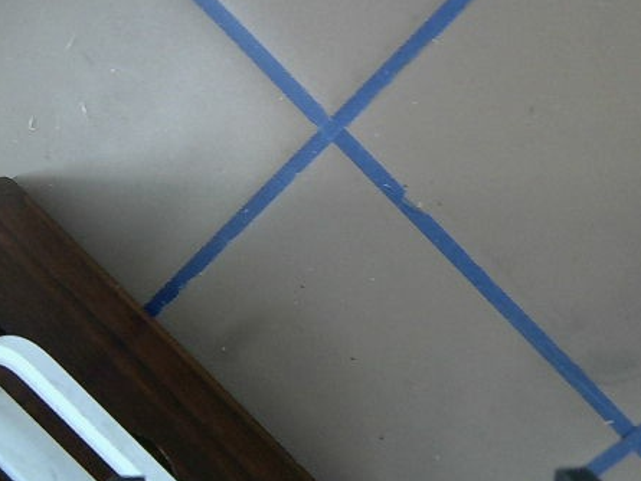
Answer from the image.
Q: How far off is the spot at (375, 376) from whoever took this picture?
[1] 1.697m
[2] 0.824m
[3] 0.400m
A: [3]
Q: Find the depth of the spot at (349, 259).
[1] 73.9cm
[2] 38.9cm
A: [2]
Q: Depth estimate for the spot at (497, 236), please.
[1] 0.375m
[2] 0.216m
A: [1]
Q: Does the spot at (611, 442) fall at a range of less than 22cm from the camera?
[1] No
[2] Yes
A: [1]
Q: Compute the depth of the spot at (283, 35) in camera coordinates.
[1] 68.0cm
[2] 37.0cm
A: [2]
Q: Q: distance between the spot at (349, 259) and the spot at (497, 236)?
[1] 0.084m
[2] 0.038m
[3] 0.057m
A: [1]
